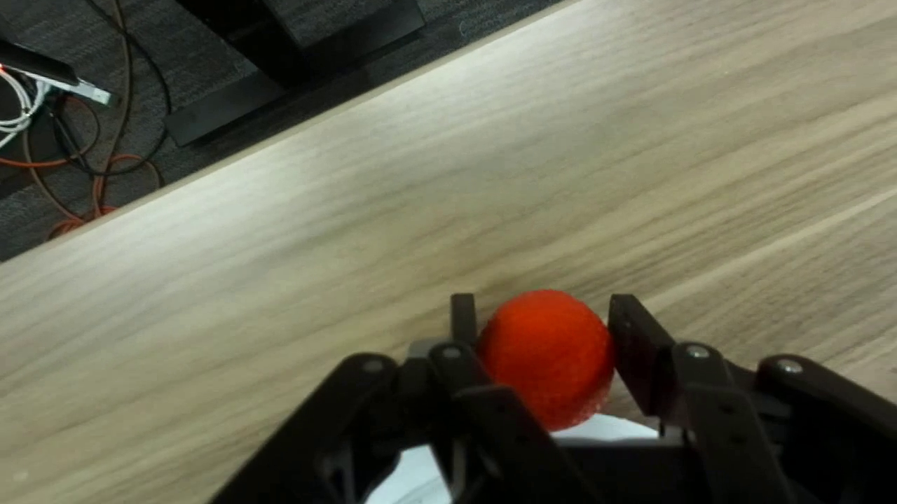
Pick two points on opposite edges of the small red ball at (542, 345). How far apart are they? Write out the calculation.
Physical span ≈ 4.4 cm
Endpoints: (501, 306), (603, 403)
Span in the image = √((603 − 501)² + (403 − 306)²) = 141 px
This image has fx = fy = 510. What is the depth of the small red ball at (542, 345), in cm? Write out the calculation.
Distance from the camera = focal length × physical span / span in the image = 510 × 4.4 / 141 = 15.9 cm
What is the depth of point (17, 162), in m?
1.17
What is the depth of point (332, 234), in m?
0.20
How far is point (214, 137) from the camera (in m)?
1.21
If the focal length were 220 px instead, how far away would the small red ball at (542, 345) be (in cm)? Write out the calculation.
Distance from the camera = focal length × physical span / span in the image = 220 × 4.4 / 141 = 6.9 cm
